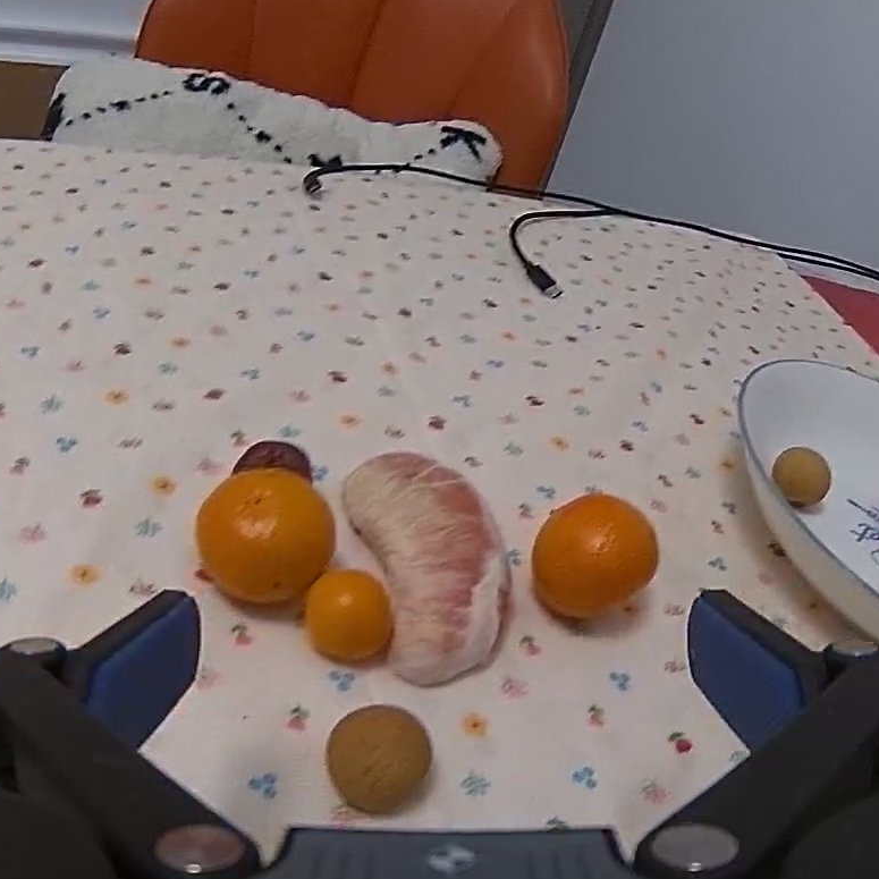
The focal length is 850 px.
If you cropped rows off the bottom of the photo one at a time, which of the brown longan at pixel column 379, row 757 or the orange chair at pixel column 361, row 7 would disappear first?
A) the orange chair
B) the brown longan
B
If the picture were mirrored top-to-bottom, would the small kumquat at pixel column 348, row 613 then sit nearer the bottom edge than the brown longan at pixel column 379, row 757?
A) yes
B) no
A
